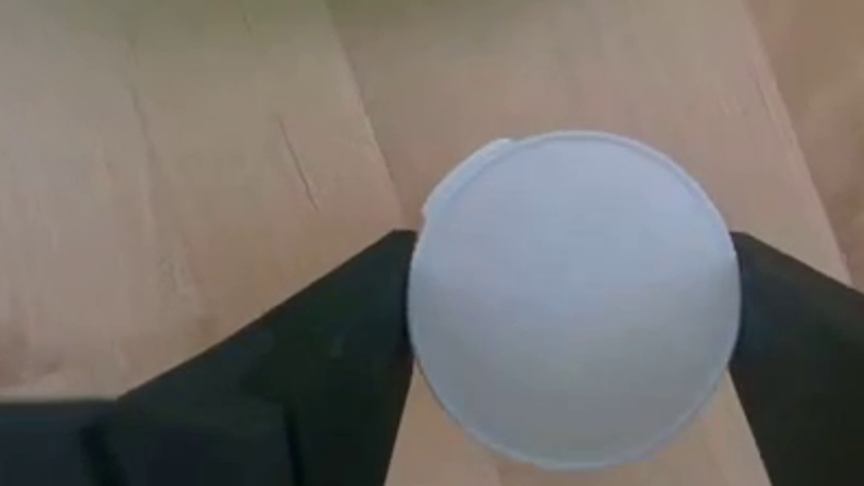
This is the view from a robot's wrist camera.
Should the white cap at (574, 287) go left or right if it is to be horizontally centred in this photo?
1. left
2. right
1.

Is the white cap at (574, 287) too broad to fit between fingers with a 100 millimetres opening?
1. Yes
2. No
2.

